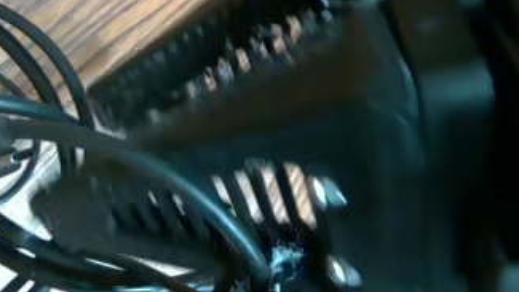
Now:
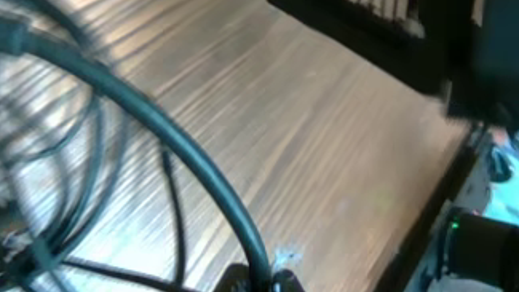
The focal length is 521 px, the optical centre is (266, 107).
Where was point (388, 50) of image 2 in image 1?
moved
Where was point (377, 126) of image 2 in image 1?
hidden
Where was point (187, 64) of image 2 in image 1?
hidden
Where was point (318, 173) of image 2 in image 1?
hidden
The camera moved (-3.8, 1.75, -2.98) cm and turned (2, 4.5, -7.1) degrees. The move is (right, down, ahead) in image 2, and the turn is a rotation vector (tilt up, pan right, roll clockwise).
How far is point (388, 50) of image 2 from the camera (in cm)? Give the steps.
Match in image 1: it moved, so can't triangulate
Depth ≈ 19.1 cm
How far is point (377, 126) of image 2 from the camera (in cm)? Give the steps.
Match in image 1: hidden, so can't triangulate
Depth ≈ 45.4 cm
